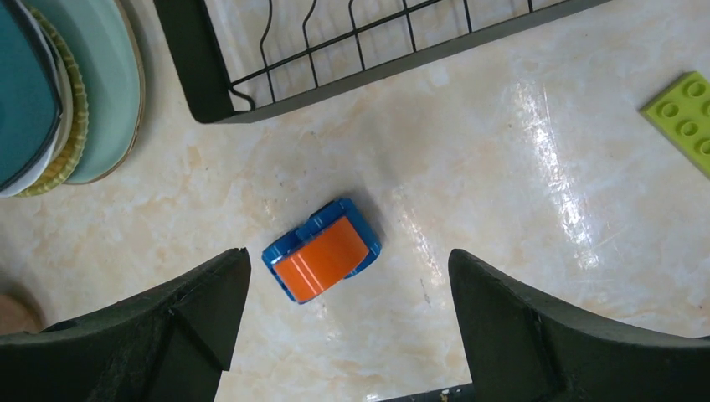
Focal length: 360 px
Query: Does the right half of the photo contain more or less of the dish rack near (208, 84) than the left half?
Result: Less
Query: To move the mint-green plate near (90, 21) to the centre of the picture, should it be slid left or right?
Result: Right
